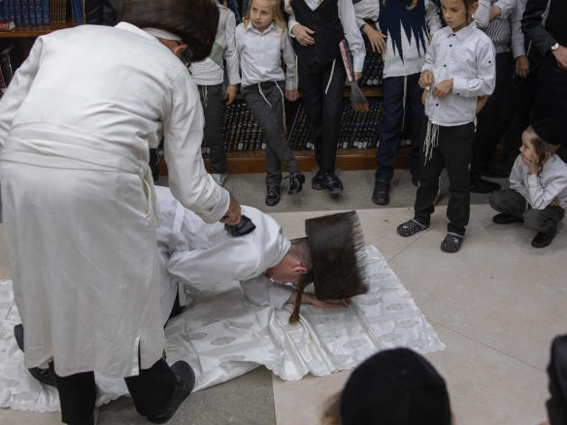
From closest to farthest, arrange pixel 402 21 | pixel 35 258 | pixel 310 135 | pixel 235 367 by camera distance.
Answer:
1. pixel 35 258
2. pixel 235 367
3. pixel 402 21
4. pixel 310 135

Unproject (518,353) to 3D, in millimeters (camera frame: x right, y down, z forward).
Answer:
(866, 518, 2315)

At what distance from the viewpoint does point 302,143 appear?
3.95 m

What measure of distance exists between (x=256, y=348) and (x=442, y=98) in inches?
56.1

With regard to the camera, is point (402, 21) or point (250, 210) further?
point (402, 21)

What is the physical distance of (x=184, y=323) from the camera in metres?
2.45

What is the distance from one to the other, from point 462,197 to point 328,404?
2.15m

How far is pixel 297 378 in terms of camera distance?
219cm

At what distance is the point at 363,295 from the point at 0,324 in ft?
4.77

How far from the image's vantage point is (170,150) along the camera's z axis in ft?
5.69

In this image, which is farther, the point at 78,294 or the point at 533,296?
the point at 533,296

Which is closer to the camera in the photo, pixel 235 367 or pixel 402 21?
pixel 235 367

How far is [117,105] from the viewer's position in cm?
158

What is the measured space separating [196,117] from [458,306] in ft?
4.75

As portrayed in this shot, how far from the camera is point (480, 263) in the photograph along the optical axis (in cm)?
290

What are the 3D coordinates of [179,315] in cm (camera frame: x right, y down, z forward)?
(-42, 41, 251)

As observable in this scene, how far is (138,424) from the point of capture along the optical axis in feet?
6.67

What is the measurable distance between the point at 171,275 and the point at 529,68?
2388mm

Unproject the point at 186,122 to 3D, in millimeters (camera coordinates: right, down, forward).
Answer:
(-267, -249, 1715)

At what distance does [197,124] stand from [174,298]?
888 millimetres

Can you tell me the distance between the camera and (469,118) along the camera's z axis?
2836mm

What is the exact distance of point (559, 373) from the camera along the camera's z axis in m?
0.85

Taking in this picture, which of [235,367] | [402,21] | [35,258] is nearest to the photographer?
[35,258]
